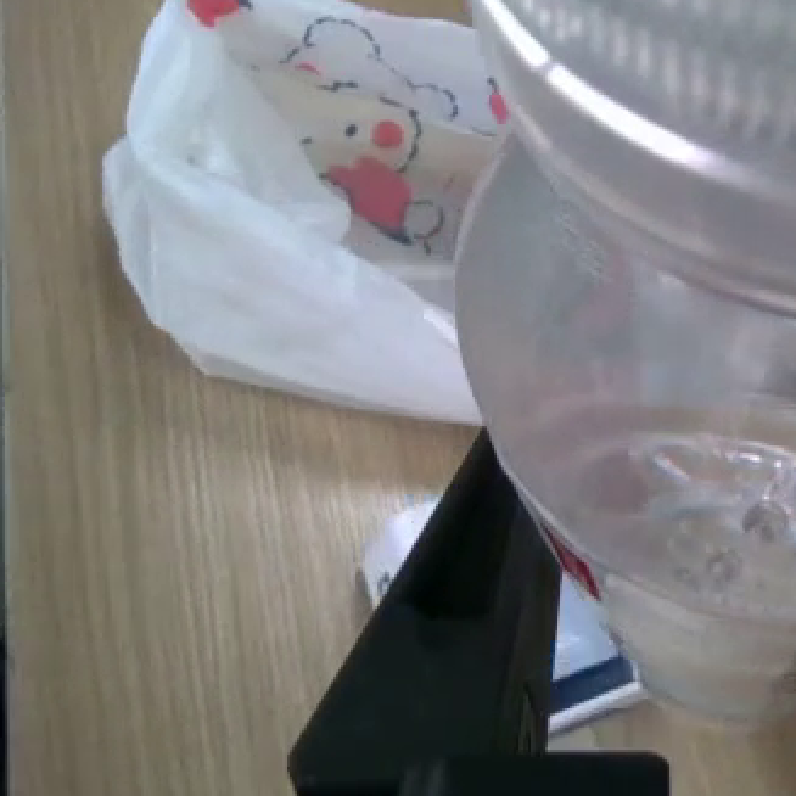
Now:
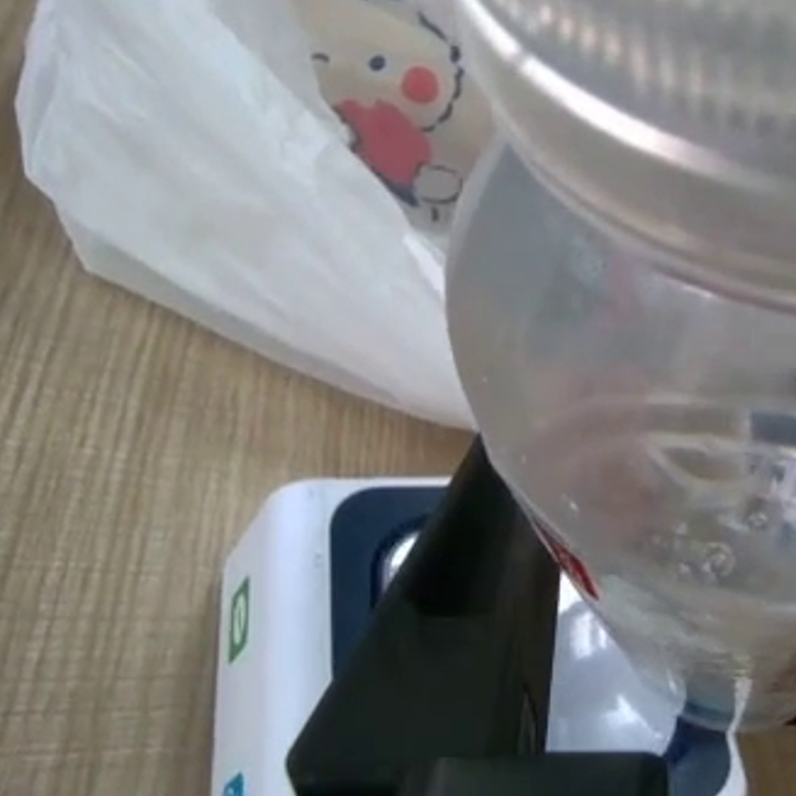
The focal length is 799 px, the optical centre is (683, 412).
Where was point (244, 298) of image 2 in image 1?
[322, 377]
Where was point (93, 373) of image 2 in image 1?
[236, 450]
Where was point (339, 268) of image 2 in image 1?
[386, 349]
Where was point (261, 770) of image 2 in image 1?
hidden
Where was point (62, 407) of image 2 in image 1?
[226, 479]
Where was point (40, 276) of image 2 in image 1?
[177, 389]
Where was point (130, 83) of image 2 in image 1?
[215, 259]
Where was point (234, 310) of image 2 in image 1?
[316, 384]
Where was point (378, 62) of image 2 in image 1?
[351, 129]
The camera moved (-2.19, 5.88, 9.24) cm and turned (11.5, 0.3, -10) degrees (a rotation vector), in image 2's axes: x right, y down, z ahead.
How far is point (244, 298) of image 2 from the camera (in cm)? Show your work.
Match in image 1: (322, 377)
Lens distortion: small
Corrected for the turn = (322, 377) rotated by (-11.5, -0.3, 10) degrees = (313, 474)
Parallax in y = 474 - 298 = 176 px
Pixels from centre = 474 - 412 = 62 px
Depth = (focal length * move down - pixels from centre * move ahead) / parallax = (799 * 5.88 - 62 * 9.24) / 176 = (4698.12 - 572.88) / 176 = 4125.24 / 176 = 23.4 cm
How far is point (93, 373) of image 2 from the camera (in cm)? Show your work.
Match in image 1: (236, 450)
Lens distortion: small
Corrected for the turn = (236, 450) rotated by (-11.5, -0.3, 10) degrees = (207, 532)
Parallax in y = 532 - 373 = 159 px
Pixels from centre = 532 - 412 = 120 px
Depth = (focal length * move down - pixels from centre * move ahead) / parallax = (799 * 5.88 - 120 * 9.24) / 159 = (4698.12 - 1108.8) / 159 = 3589.32 / 159 = 22.6 cm
